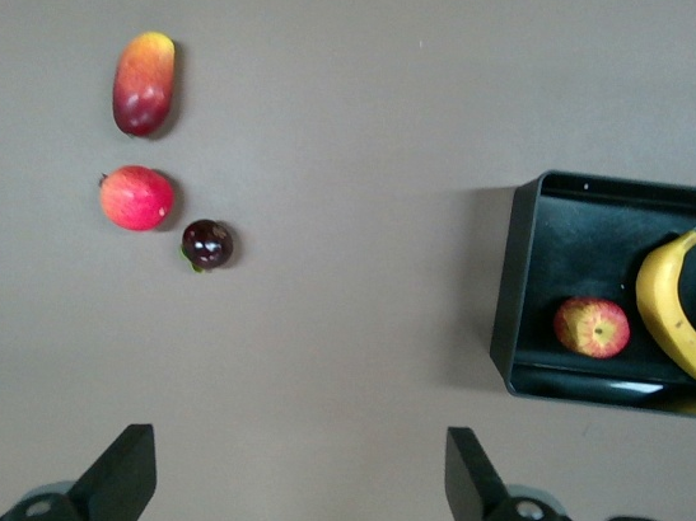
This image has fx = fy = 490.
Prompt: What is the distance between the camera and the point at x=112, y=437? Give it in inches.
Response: 25.5 in

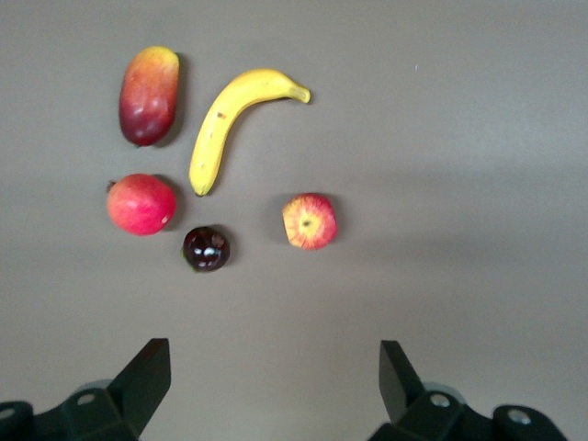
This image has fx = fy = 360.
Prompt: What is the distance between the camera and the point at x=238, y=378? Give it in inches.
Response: 20.9 in

